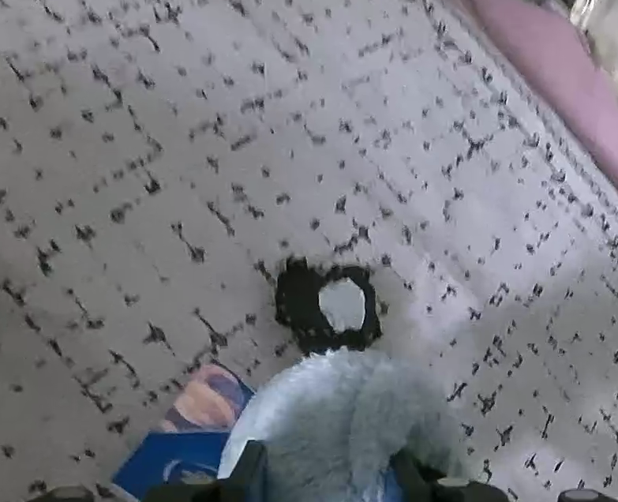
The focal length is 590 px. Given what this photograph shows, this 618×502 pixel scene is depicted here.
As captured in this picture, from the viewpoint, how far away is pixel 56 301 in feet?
0.803

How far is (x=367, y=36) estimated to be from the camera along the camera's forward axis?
40.1 cm

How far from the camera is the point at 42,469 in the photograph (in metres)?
0.209

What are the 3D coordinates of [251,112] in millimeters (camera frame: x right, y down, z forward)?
(-34, -81, 337)

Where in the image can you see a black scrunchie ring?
[330, 305]

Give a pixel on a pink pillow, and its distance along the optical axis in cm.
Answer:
(560,56), 52.3 cm

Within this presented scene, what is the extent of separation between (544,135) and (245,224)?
0.275 m

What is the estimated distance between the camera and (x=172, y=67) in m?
0.327

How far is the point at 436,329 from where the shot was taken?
321 millimetres

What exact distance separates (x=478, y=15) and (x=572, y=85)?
0.113 meters

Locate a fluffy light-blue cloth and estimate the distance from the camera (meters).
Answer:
(333, 421), 0.134 meters

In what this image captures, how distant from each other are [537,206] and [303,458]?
337mm

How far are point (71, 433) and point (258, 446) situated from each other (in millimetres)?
130

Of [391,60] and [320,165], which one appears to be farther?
[391,60]

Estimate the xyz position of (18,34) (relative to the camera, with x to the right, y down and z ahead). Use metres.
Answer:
(-0.166, -0.128, 0.293)

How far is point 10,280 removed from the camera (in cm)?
24.0

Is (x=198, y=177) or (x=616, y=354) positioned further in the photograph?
(x=616, y=354)

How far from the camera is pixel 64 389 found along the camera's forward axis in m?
0.229

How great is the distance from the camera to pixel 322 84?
364 millimetres

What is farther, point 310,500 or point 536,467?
point 536,467

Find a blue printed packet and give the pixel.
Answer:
[184, 445]
